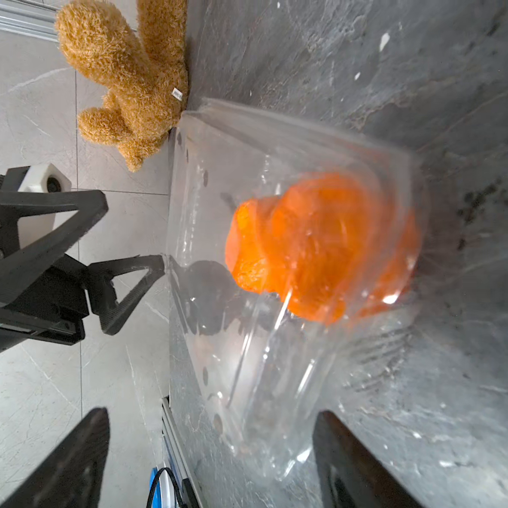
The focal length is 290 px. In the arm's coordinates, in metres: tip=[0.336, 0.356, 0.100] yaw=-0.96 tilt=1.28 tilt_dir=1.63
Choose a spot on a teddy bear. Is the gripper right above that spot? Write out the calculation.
Teddy bear: pixel (139, 67)
Going straight down, the gripper lands at: (404, 390)
Offset right in the image: about -0.258 m
Offset up in the image: about 0.282 m
Image right, in the arm's axes = (cos(yaw), sin(yaw)) = (cos(-0.96), sin(-0.96)) = (0.574, -0.819)
Image up, in the arm's axes = (-sin(yaw), cos(yaw)) = (0.819, 0.574)
Move = offset right * image right + offset up * image up = -0.258 * (0.574, -0.819) + 0.282 * (0.819, 0.574) = (0.083, 0.373) m
Target = tip + move = (0.336, 0.356) + (0.083, 0.373) = (0.419, 0.729) m
Distance to move = sqrt(0.083^2 + 0.373^2) = 0.382 m
Lined up (within 0.02 m)? 0.382 >= 0.02, so no
